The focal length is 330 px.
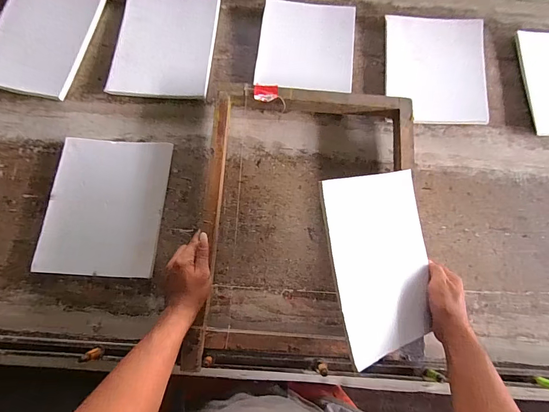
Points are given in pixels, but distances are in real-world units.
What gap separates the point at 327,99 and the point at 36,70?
2.170ft

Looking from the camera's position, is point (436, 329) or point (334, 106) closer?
point (436, 329)

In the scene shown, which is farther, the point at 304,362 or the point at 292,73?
the point at 292,73

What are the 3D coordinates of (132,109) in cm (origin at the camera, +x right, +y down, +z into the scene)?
(-30.2, -20.6, 69.9)

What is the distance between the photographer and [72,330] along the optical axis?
1.931 ft

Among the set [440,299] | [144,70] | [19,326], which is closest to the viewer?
[440,299]

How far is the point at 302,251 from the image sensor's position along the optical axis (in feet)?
2.099

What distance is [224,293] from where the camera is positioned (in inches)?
24.16

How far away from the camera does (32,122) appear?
2.204 ft

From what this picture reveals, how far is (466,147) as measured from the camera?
0.698 m

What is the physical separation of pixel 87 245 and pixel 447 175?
28.74 inches

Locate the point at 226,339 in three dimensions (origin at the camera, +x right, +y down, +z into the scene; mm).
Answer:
(-79, 223, 547)

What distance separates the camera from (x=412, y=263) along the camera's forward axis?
54.1 centimetres

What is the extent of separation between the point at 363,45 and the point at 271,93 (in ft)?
0.881

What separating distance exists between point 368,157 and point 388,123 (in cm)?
8.7

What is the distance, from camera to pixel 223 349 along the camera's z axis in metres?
0.546

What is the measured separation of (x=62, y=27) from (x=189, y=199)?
0.540 m

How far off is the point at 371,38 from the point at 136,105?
55.1 cm

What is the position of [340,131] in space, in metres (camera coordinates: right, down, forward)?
(0.145, -0.161, 0.713)

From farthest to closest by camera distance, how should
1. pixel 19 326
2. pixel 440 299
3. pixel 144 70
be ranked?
pixel 144 70, pixel 19 326, pixel 440 299

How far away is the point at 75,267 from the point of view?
608mm

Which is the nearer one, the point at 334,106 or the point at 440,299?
the point at 440,299

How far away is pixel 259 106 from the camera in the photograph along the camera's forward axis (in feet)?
2.203
